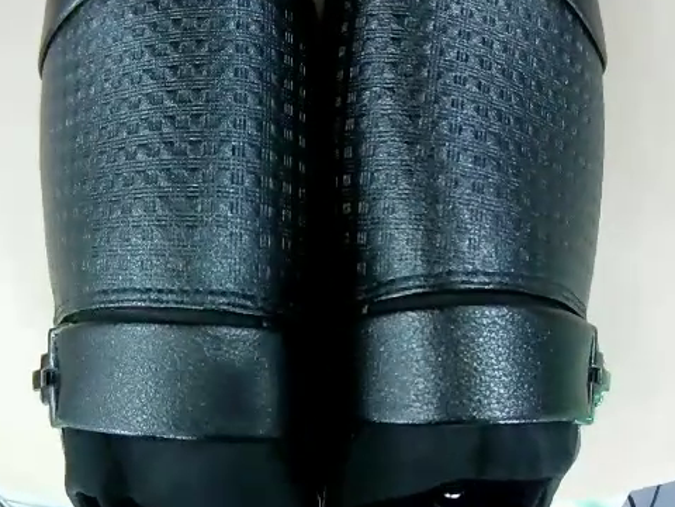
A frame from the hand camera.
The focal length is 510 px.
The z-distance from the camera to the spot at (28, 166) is 6.3 inches.
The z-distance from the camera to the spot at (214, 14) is 3.7 inches.
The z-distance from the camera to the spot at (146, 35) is 3.6 inches.
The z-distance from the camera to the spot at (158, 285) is 3.6 inches.
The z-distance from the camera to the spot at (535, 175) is 4.0 inches.
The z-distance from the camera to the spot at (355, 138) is 4.1 inches.
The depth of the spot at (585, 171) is 4.3 inches.
